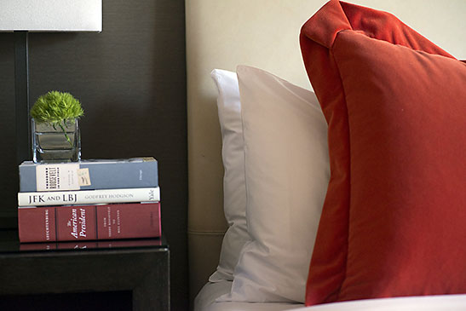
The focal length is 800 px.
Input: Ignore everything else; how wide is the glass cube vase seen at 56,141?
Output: ~0.09 m
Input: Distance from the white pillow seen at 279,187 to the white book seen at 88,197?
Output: ~0.33 m
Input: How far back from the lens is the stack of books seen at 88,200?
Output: ~1.35 m
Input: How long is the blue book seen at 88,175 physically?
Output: ~0.24 m
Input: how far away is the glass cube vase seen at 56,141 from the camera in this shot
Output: ~1.47 m
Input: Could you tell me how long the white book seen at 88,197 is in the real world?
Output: ~0.24 m
